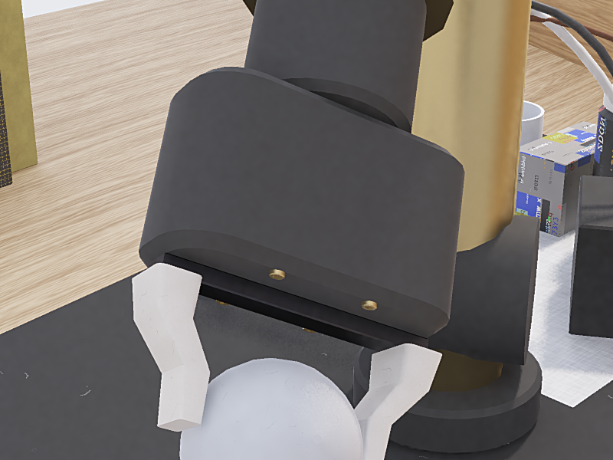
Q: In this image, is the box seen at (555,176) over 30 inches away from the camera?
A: yes
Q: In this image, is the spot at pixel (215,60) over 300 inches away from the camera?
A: no
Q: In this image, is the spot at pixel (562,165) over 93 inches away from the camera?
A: no
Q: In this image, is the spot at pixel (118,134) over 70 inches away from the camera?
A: yes
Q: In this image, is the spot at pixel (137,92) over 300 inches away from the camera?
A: no
